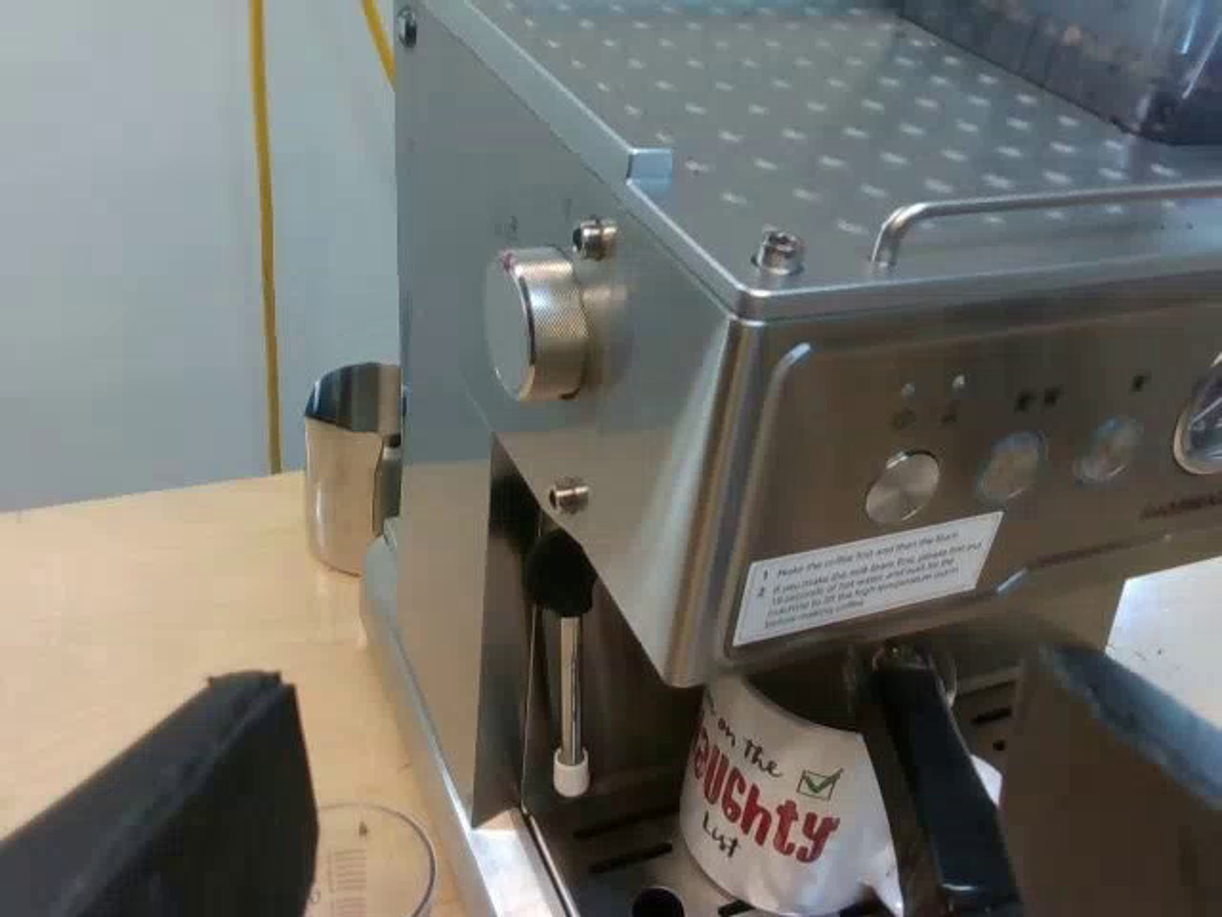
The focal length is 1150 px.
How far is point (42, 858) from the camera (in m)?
0.08
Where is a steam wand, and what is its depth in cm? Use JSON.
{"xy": [566, 688], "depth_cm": 39.0}
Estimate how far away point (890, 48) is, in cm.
36.2
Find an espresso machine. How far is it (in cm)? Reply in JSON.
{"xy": [821, 383], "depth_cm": 22.1}
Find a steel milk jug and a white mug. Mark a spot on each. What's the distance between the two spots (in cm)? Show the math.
Steel milk jug: at (354, 459), depth ~ 57.6 cm
White mug: at (774, 812), depth ~ 38.3 cm
Gap across the image ~ 22.0 cm
Depth gap = 57.6 - 38.3 = 19.3 cm
Total distance = sqrt(gap across the image**2 + depth gap**2) = sqrt(22.0**2 + 19.3**2) = 29.3 cm
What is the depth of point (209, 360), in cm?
107.2
